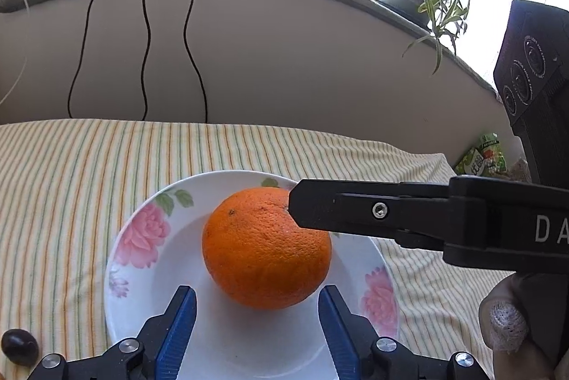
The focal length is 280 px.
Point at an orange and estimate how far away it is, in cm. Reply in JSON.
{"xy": [263, 261], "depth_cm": 12.8}
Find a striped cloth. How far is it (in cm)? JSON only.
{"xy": [28, 206], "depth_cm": 16.5}
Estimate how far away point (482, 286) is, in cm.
24.8
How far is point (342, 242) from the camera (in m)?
0.20
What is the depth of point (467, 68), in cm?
42.5
